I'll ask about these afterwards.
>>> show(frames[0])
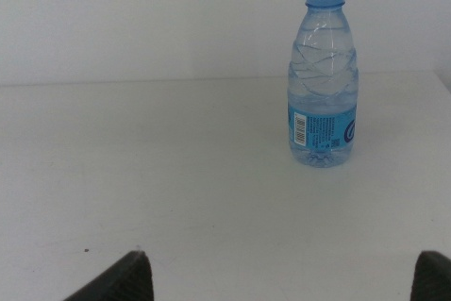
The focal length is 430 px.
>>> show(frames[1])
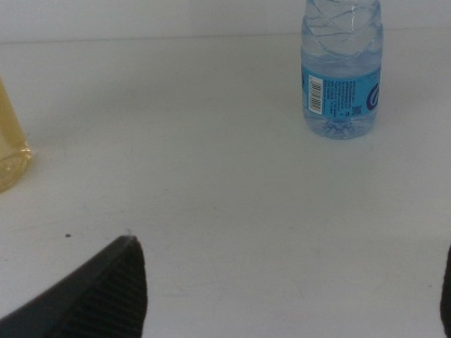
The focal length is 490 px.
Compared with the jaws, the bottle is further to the right in the image.
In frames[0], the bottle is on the right.
